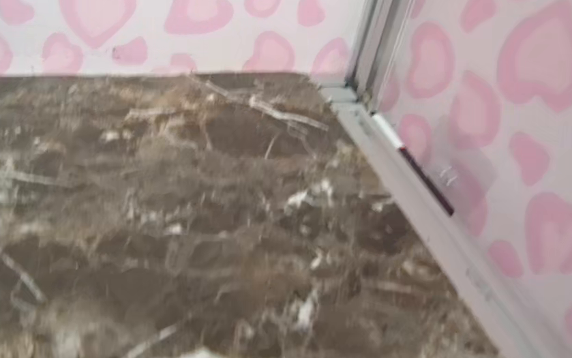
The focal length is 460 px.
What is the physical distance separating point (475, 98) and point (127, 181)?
30.4 centimetres

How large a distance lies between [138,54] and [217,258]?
0.261 m

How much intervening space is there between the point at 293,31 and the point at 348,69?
85mm

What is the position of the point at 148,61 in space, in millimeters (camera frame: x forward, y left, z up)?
(464, 148, 118)

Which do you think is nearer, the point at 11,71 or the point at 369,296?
the point at 369,296

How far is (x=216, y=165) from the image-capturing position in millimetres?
357

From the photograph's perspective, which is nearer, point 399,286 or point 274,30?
point 399,286

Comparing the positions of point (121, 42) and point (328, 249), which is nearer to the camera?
point (328, 249)

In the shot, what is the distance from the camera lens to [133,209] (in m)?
0.304

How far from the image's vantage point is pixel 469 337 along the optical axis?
0.292m

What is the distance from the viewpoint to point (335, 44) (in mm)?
526

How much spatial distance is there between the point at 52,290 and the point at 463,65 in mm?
378

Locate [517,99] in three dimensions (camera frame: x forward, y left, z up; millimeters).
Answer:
(391, -174, 59)

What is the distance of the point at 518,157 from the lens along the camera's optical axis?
395 millimetres

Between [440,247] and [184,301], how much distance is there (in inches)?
7.45

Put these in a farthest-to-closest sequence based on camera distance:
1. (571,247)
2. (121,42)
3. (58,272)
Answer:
(121,42)
(571,247)
(58,272)

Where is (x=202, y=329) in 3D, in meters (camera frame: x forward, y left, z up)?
(0.253, 0.048, -0.076)

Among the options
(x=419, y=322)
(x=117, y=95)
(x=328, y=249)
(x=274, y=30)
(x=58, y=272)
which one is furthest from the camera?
(x=274, y=30)

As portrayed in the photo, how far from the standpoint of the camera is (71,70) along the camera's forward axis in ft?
1.444

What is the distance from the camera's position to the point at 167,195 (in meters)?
0.322

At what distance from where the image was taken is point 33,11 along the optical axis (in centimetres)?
39.4

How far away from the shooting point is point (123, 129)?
1.203 ft

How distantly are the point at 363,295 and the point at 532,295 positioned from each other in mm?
166
